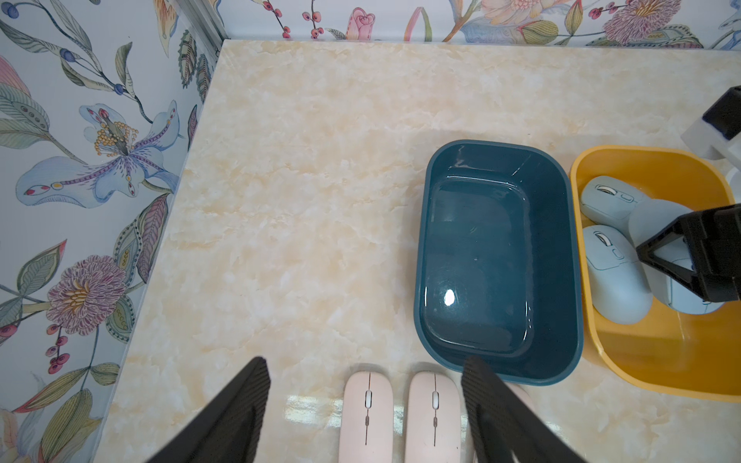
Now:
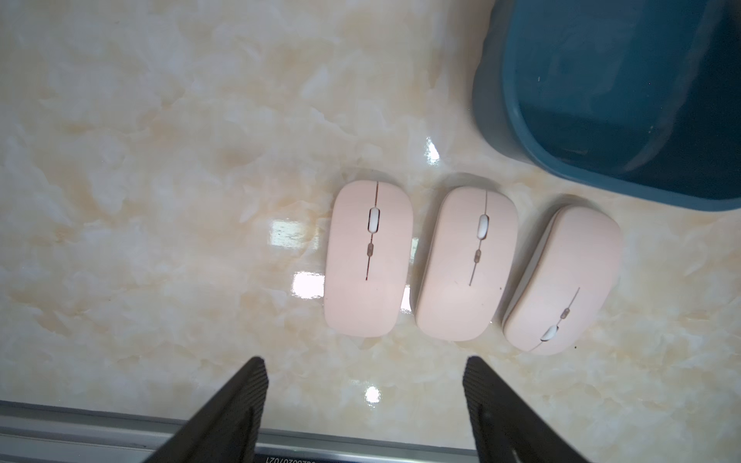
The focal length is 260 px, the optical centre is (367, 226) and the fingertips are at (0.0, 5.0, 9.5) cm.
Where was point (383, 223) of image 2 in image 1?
[374, 401]
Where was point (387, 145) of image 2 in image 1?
[375, 347]
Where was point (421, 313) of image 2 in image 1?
out of view
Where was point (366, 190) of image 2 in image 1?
[363, 378]
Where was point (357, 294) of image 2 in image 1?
[360, 456]
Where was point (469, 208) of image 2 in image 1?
[425, 387]
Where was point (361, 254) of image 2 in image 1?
[361, 424]
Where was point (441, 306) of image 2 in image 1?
out of view
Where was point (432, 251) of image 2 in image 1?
[407, 420]
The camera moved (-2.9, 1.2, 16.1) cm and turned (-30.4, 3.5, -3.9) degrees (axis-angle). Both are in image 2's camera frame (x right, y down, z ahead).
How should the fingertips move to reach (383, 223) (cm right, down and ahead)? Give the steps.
Same point in image 1: (374, 401)
Lens distortion: small
With the camera's turn undone = (374, 401) rotated by (30.4, -3.5, 3.9) degrees = (352, 242)
Disparity in x = 352 − 383 = -31 px
Pixels from centre = 352 − 367 = -15 px
Depth = (focal length × move right − pixels from centre × move ahead) ÷ disparity = (260 × (-2.9) − (-15) × 16.1) ÷ (-31) = (-754 − (-241.5)) ÷ (-31) = -512.5 ÷ (-31) = 16.5 cm
Right of the camera = (x − centre x) × depth ÷ focal length = (383 − 367) × 16.5 ÷ 260 = 1.0 cm
Down from the camera = (y − centre y) × depth ÷ focal length = (223 − 226) × 16.5 ÷ 260 = -0.2 cm
From the fingertips = (right, down, depth) − fingertips = (1.0, -0.2, 16.5) − (0.0, 5.0, 9.5) = (1.0, -5.2, 7.0) cm
Between the fingers? no
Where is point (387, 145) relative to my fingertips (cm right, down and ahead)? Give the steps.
Same point in image 1: (375, 347)
Lens distortion: small, but non-square pixels can throw off triangulation
Estimated depth ≈ 18.1 cm
Right of the camera ≈ 1.4 cm
Down from the camera ≈ -5.3 cm
From the fingertips = (right, down, depth) − fingertips = (1.4, -5.3, 18.1) − (0.0, 5.0, 9.5) = (1.4, -10.3, 8.6) cm
Between the fingers? no
